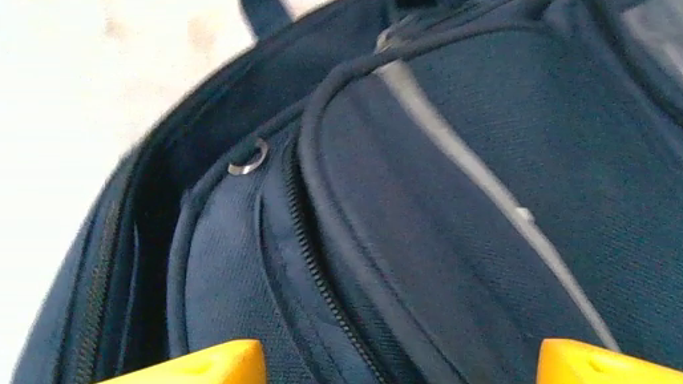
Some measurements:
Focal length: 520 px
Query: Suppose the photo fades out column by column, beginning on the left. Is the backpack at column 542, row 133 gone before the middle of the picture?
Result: No.
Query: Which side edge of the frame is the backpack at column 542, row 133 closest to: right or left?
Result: Right.
